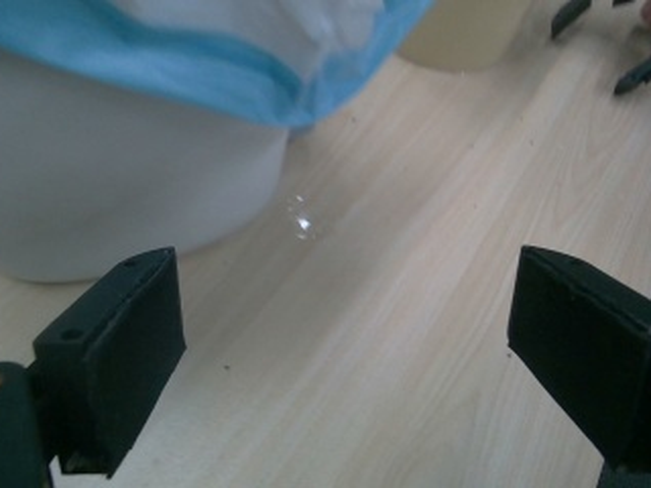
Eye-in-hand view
Depth estimate for pixel (178, 27), please. Reply in plain English.
The distance between the lens and pixel (178, 27) is 112 mm.
what depth is pixel (265, 66) at
Reply in plain English.
The z-distance from the camera to pixel (265, 66) is 132 mm.
Next, the distance between pixel (621, 261) and pixel (407, 389). Reply in plain English.
Pixel (621, 261) and pixel (407, 389) sit about 180 mm from each other.
Distance from camera: which is greater, pixel (261, 314) or pixel (88, 184)? Reply in plain English.
Comparing how far pixel (261, 314) and pixel (88, 184) are from the camera, the farther is pixel (261, 314).
Is pixel (47, 306) further away from the camera than pixel (621, 261)?
nope
